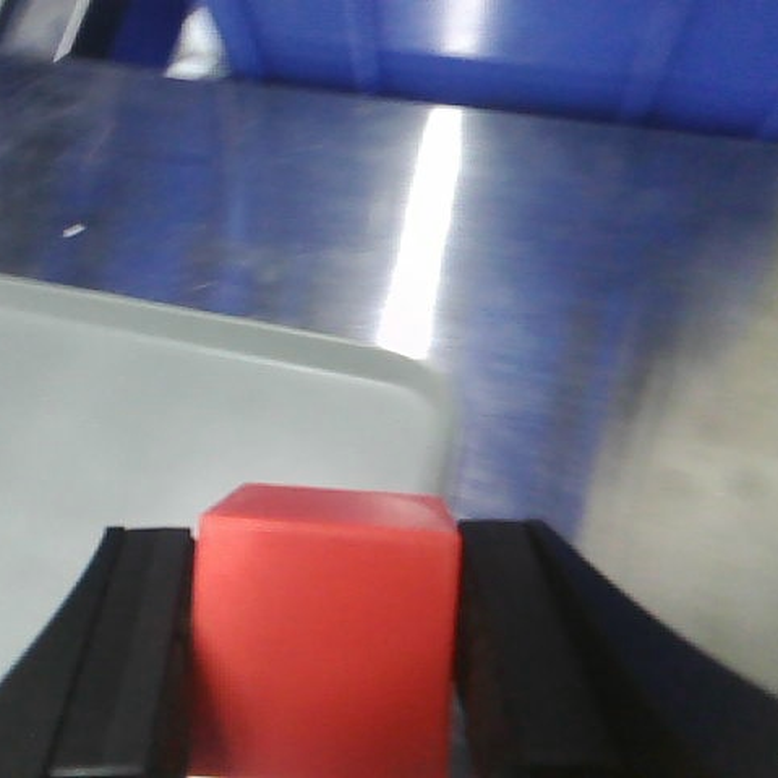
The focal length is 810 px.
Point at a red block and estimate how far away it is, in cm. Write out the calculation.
Pixel: (328, 587)
Endpoints: (194, 627), (452, 643)
Apparent span = √((452 - 194)² + (643 - 627)²) = 258 px
True span ≈ 3.2 cm
Distance = focal length × true span / apparent span = 810 × 3.2 / 258 = 10.0 cm
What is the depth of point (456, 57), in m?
0.41
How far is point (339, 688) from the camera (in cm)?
9.8
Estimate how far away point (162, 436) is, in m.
0.35
